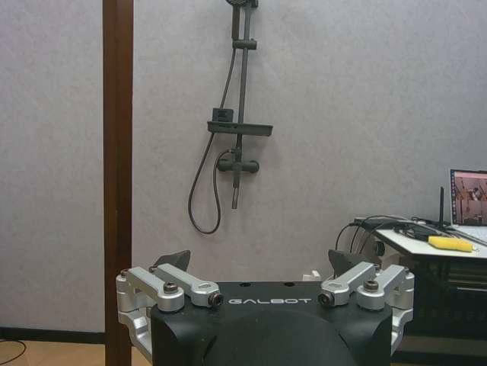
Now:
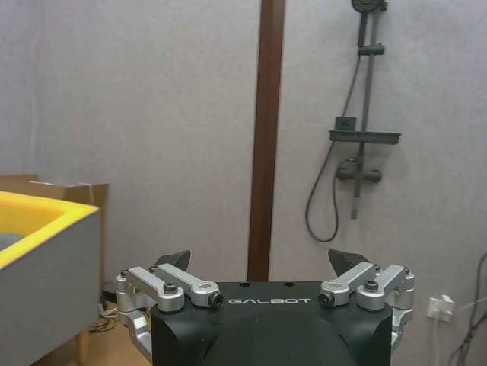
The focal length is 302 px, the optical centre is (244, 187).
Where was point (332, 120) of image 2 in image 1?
[210, 111]
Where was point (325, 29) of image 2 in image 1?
[200, 18]
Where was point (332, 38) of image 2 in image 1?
[208, 28]
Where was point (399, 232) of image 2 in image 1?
[276, 219]
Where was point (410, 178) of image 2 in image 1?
[283, 168]
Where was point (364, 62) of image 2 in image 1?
[238, 55]
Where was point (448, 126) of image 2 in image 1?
[312, 120]
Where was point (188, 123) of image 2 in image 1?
[49, 109]
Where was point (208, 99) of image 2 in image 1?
[74, 83]
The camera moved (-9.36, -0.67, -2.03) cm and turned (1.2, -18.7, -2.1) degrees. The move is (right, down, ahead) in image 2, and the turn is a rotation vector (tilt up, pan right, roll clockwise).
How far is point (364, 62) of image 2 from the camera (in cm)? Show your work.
Match in image 1: (238, 55)
Lens distortion: small
Corrected for the turn = (238, 55) rotated by (-1.2, 18.7, 2.1) degrees = (344, 58)
Parallax in x = 344 - 364 = -20 px
Pixels from centre = 344 - 244 = 100 px
Depth = (focal length * move right - pixels from centre * move ahead) / parallax = (302 * (-9.36) - 100 * (-2.03)) / (-20) = (-2826.72 - (-203)) / (-20) = -2623.72 / (-20) = 131.2 cm
